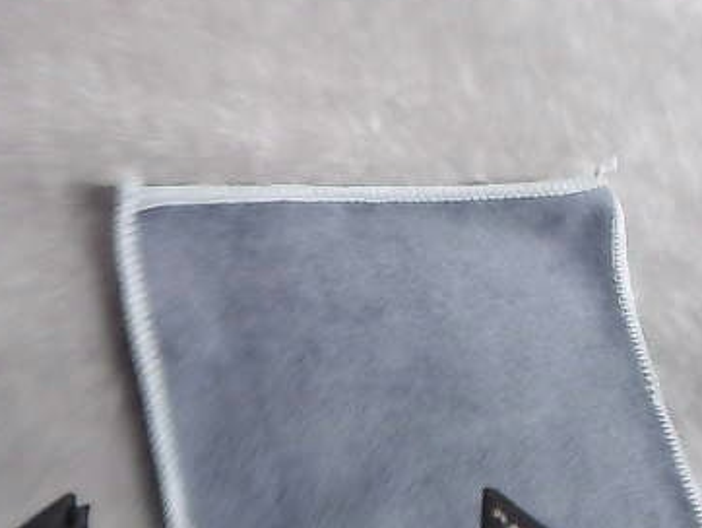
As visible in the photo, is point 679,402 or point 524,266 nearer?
point 524,266

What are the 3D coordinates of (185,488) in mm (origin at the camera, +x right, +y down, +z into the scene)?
(-48, 65, 248)

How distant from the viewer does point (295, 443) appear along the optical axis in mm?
278

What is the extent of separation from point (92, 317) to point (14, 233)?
0.107 feet

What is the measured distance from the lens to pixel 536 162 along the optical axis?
1.421 feet

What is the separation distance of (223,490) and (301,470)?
0.096 feet

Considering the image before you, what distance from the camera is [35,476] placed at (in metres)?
0.225

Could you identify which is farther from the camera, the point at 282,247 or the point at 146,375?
the point at 282,247

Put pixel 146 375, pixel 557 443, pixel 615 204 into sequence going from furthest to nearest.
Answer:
pixel 615 204
pixel 557 443
pixel 146 375

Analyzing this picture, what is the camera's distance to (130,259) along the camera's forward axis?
0.270m

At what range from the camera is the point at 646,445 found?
0.392 m

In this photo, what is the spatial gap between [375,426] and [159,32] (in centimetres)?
16.0

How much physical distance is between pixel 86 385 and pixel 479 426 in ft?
0.507

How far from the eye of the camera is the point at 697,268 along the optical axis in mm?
487

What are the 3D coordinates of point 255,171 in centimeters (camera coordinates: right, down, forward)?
(-3.5, -3.3, 31.8)

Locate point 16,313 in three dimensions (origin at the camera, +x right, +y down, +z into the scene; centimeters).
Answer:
(-9.4, 1.4, 24.0)

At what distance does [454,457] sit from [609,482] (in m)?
0.085

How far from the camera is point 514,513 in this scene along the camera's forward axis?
121 mm

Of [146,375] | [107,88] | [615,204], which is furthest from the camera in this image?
[615,204]

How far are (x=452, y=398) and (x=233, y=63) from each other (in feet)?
0.495

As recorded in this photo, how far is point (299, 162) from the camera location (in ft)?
1.100

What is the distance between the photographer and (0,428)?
0.225 metres
